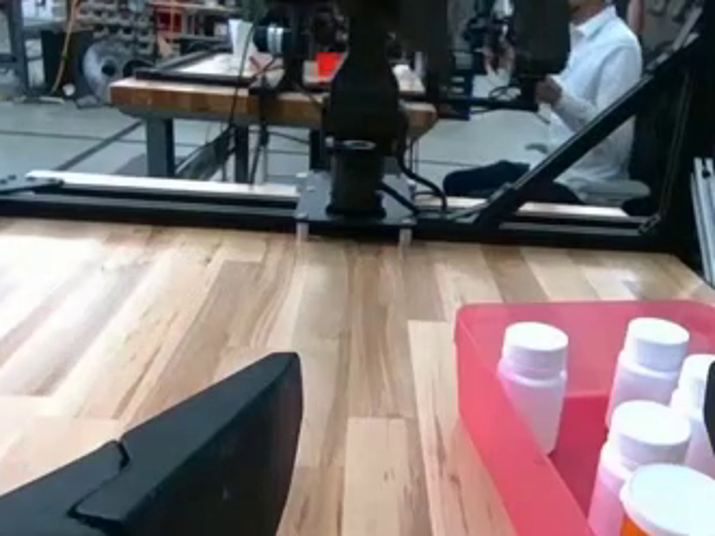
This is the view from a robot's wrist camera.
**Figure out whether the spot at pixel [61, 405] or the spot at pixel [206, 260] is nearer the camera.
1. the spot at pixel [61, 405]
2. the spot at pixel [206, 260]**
1

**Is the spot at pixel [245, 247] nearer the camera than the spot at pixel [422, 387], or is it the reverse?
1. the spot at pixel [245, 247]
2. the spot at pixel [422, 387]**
2

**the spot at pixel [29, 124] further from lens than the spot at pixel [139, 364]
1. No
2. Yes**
2

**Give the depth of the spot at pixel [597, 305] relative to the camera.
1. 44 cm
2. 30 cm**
1

